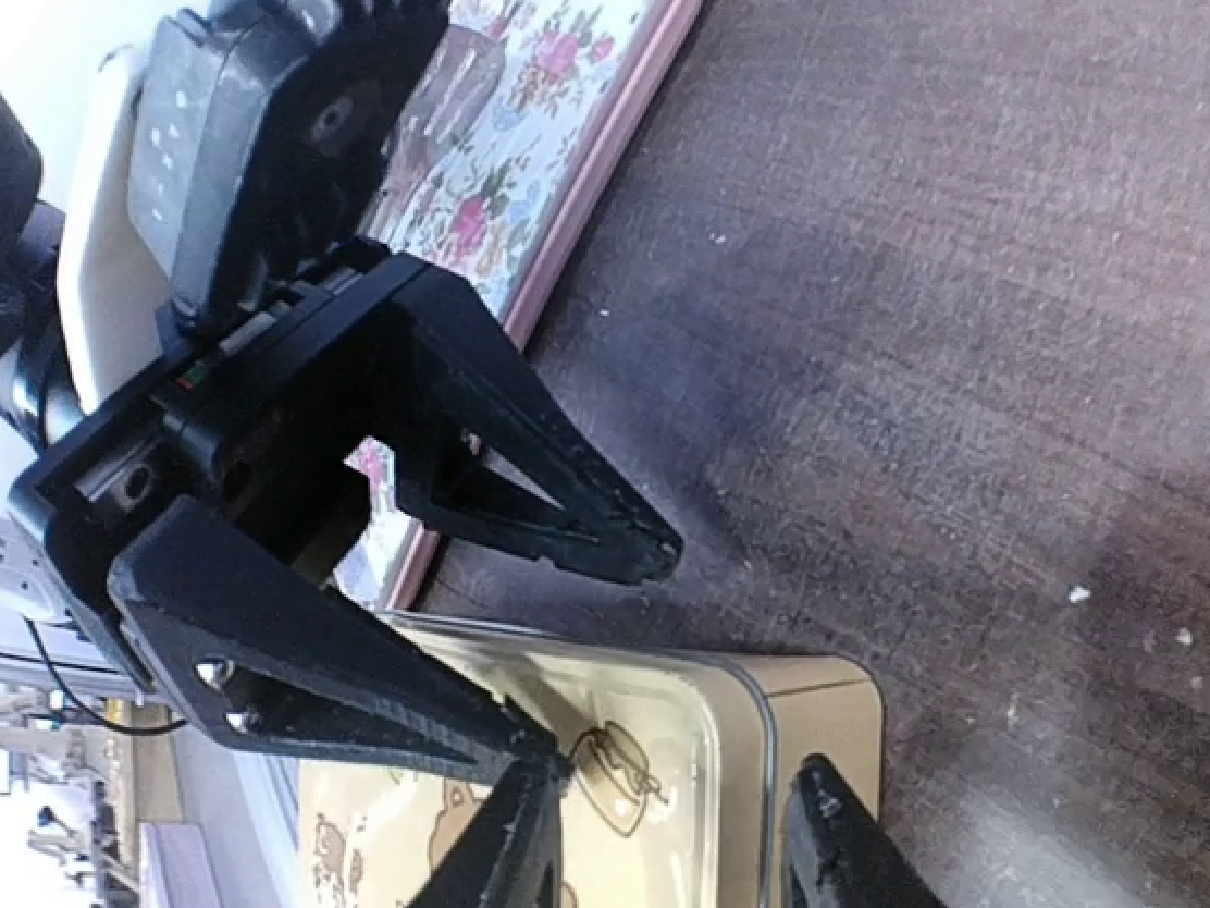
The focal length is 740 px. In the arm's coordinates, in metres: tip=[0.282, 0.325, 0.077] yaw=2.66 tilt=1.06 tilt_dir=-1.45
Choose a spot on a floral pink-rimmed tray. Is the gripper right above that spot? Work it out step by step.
Floral pink-rimmed tray: at (571, 27)
Going straight down, the gripper lands at: (729, 779)
Error right in the image ≈ -0.092 m
Error up in the image ≈ 0.265 m
Image right, in the arm's axes = (cos(yaw), sin(yaw)) = (cos(2.66), sin(2.66)) = (-0.886, 0.463)
Image up, in the arm's axes = (-sin(yaw), cos(yaw)) = (-0.463, -0.886)
Move = error right × image right + error up × image up = -0.092 × (-0.886, 0.463) + 0.265 × (-0.463, -0.886) = (-0.041, -0.277) m
Target = tip + move = (0.282, 0.325) + (-0.041, -0.277) = (0.241, 0.048) m
Distance to move = √((-0.041)² + (-0.277)²) = 0.280 m
Lined up (within 0.02 m)? 0.280 ≥ 0.02, so no
